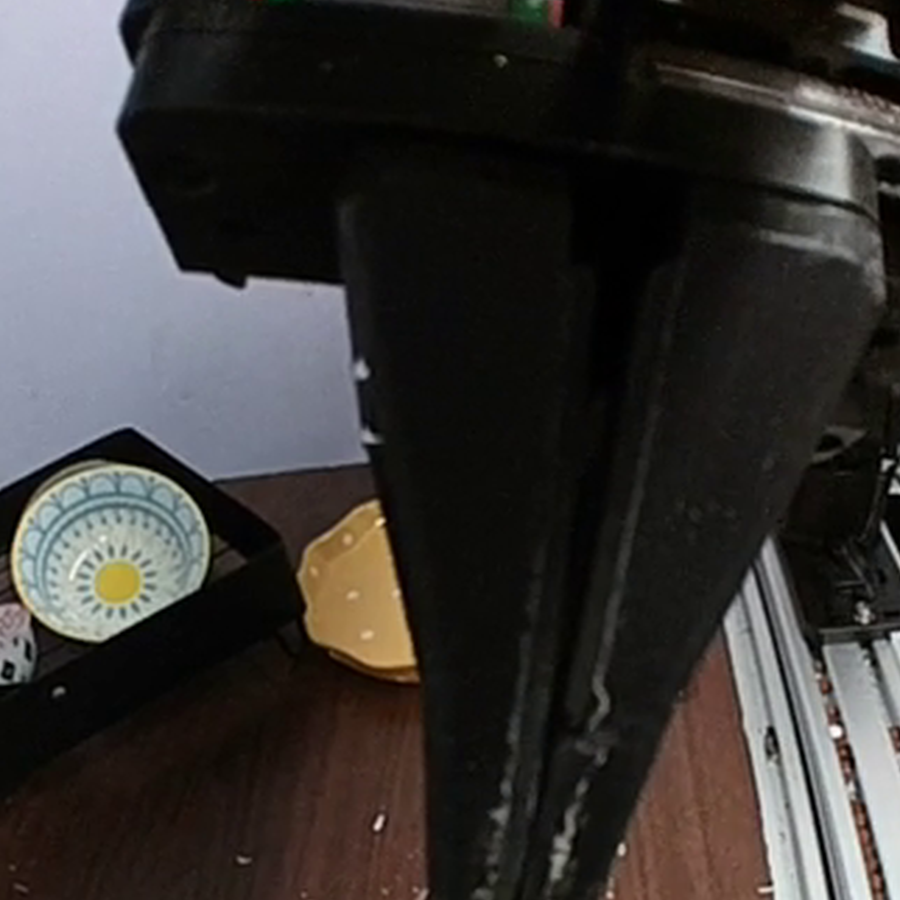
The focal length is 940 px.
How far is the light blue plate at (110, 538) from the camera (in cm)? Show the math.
Real size ≈ 12.2 cm
Edges: (20, 592), (192, 498)
Apparent size = √((192 − 20)² + (592 − 498)²) = 196 px
Depth = focal length × real size ÷ apparent size = 940 × 12.2 ÷ 196 = 58.5 cm
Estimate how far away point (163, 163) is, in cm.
8.1
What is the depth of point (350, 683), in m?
0.534
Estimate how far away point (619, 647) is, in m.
0.078
